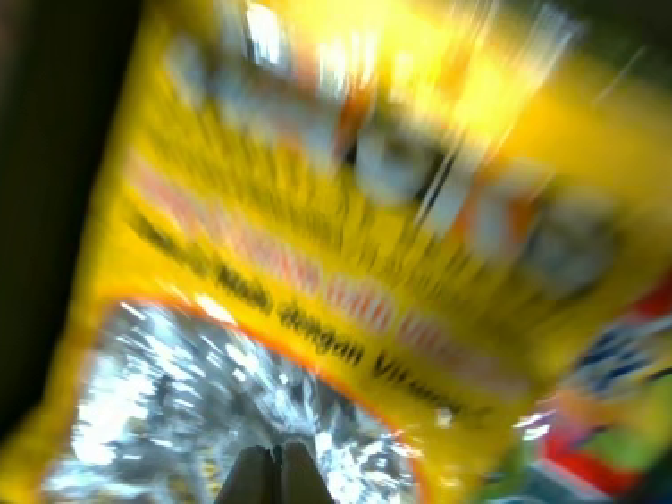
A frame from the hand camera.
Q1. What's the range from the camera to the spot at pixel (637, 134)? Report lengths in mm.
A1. Looks like 119 millimetres.

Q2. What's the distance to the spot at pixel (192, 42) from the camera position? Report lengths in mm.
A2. Close to 128 millimetres.

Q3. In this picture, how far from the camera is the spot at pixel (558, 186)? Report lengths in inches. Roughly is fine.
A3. Its depth is about 5 inches.

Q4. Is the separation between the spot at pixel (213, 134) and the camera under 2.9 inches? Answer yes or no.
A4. no

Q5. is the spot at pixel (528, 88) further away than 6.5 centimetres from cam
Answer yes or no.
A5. yes

